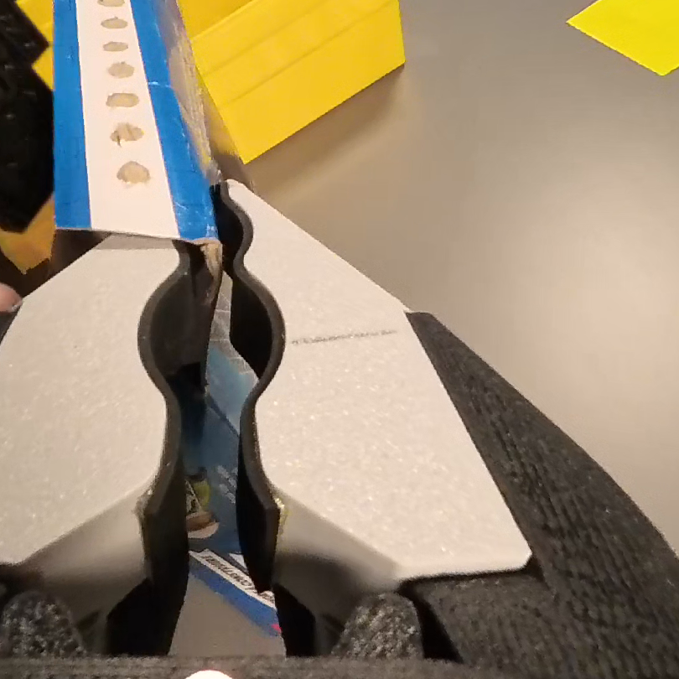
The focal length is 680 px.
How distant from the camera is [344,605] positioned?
0.247ft

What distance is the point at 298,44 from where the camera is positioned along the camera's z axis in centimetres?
38.0

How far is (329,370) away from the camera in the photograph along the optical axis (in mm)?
89

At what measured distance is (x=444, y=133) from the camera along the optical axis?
0.398 meters

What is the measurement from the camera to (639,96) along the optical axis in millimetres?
376

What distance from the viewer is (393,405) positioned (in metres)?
0.086

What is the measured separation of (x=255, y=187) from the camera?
1.362 ft

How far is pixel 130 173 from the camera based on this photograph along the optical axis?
0.372ft

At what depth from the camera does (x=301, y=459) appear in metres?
0.078
